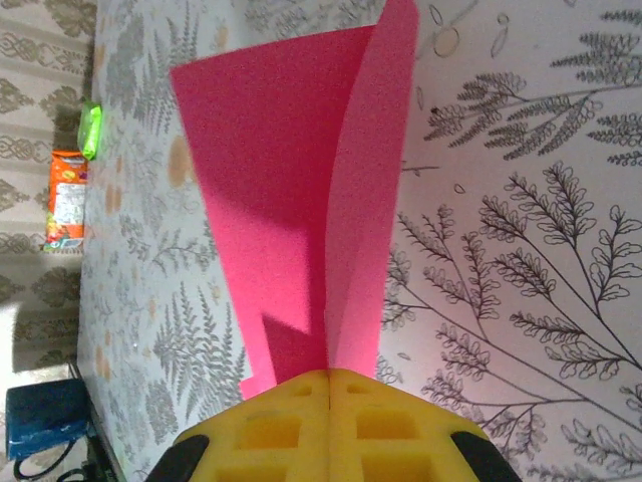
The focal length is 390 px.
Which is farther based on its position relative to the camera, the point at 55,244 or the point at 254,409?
the point at 55,244

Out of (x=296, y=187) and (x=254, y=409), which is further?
(x=296, y=187)

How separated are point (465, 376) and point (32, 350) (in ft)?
2.383

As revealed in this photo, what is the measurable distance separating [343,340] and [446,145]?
0.070 meters

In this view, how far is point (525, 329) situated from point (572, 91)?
64 mm

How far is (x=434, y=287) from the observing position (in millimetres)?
129

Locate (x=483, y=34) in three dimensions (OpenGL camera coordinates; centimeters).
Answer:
(4.8, 6.2, -11.8)

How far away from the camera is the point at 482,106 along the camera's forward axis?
4.64 inches

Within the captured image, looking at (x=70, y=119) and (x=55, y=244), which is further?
(x=70, y=119)

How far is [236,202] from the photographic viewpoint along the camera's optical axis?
110 millimetres

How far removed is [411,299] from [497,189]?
4.6 cm

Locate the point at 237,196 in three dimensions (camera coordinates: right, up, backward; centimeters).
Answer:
(-2.4, 1.2, -10.9)

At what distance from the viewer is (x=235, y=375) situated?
229 mm

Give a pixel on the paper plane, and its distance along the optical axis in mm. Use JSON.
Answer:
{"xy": [291, 181], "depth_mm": 109}

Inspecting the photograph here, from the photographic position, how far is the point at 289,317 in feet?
0.364

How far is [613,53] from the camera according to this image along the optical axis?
9.3 centimetres

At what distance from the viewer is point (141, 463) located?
35.7cm

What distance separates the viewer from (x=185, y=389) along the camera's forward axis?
0.283 meters
